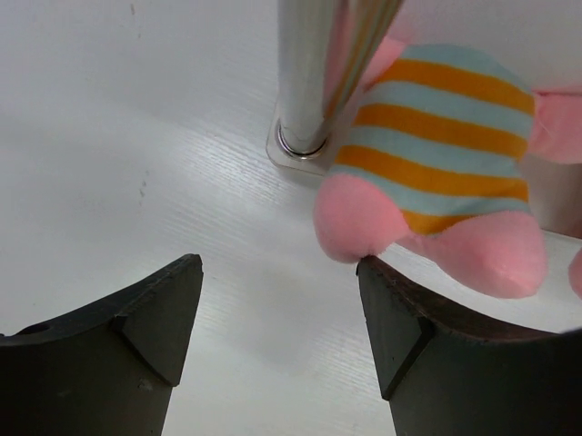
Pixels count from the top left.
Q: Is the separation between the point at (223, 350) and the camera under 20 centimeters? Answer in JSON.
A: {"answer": false}
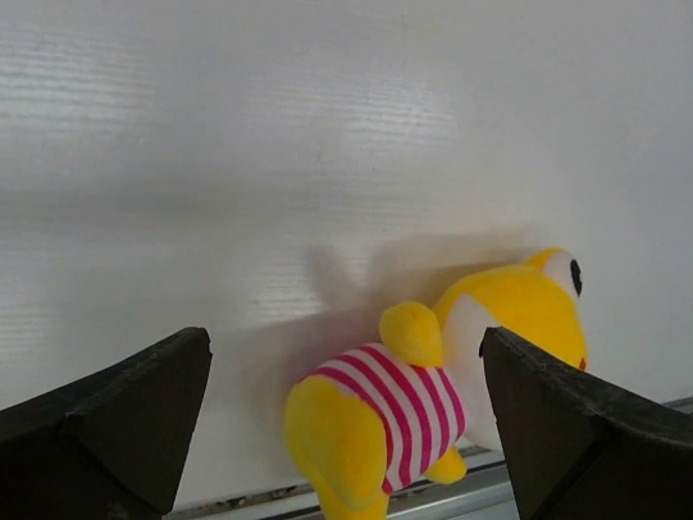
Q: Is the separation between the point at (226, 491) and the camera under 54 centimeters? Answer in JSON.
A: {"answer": true}
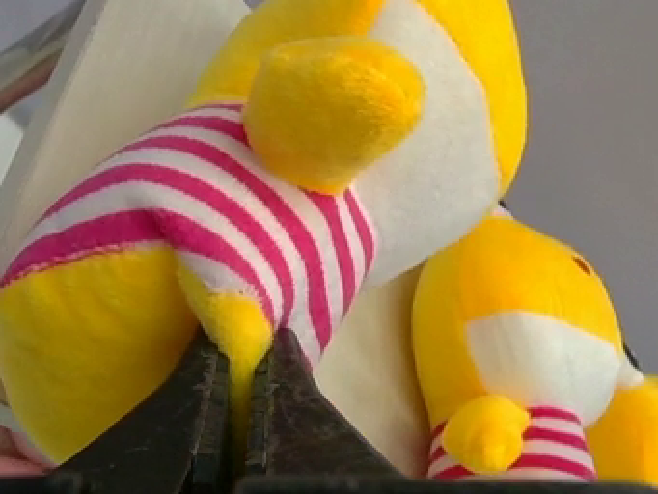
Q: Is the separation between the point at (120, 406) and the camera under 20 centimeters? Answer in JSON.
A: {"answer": true}
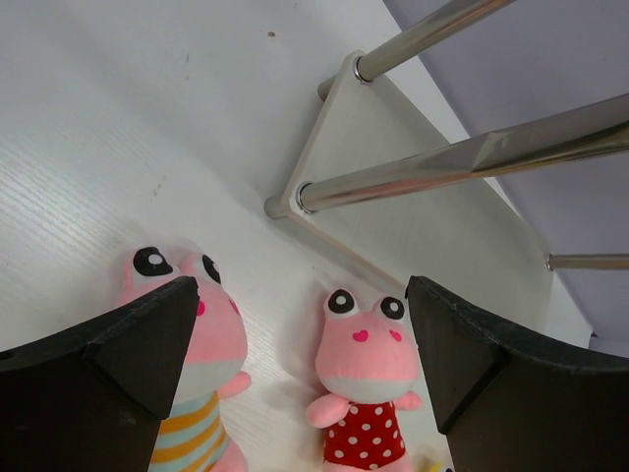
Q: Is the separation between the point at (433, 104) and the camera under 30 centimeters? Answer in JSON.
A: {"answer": false}
